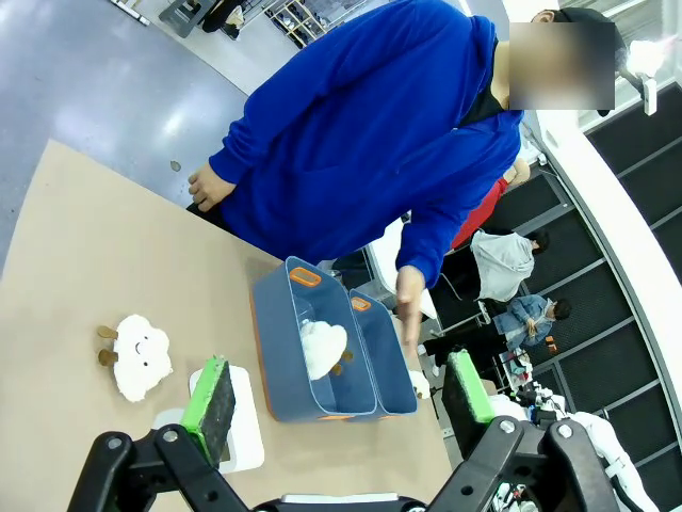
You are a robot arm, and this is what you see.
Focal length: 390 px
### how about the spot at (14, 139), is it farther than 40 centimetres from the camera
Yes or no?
Yes

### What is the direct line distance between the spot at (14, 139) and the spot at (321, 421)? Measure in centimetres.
Approximately 148.9 centimetres

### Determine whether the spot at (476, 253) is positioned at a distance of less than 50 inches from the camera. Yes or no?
No

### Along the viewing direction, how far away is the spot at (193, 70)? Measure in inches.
Approximately 94.3 inches

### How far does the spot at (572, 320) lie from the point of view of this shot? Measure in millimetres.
Approximately 4027 millimetres

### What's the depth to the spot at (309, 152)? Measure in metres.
Approximately 0.709 metres

